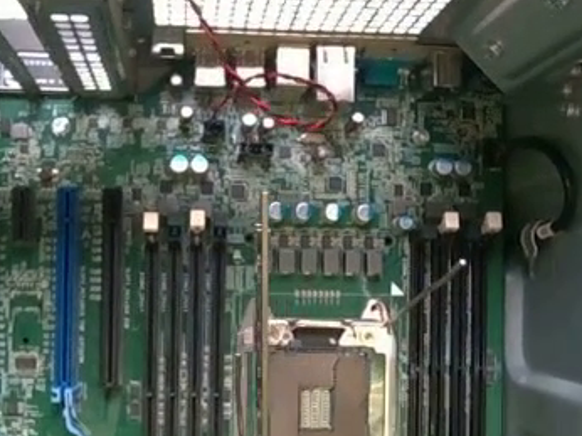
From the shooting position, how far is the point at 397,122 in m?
0.330

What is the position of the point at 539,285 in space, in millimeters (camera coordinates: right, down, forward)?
(111, 31, 310)

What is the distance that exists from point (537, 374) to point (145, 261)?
0.183m

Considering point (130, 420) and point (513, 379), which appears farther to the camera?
point (513, 379)

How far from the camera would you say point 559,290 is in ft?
0.961

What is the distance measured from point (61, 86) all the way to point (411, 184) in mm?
169

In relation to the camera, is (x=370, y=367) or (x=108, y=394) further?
(x=370, y=367)

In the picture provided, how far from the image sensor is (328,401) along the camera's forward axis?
0.310 m

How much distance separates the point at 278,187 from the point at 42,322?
127 millimetres

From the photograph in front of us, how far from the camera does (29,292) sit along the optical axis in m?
0.293

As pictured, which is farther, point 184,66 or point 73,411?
point 184,66

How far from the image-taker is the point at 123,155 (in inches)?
12.09

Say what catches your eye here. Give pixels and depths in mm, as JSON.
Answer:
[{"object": "ram", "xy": [217, 374], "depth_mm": 298}, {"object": "processor socket", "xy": [327, 408], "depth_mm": 309}]

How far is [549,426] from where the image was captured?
289mm

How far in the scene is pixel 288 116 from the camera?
12.67 inches

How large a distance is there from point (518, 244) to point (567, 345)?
58 mm

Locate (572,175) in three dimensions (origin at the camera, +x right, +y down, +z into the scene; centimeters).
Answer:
(11.3, -1.6, 28.3)

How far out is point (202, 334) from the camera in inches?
11.87
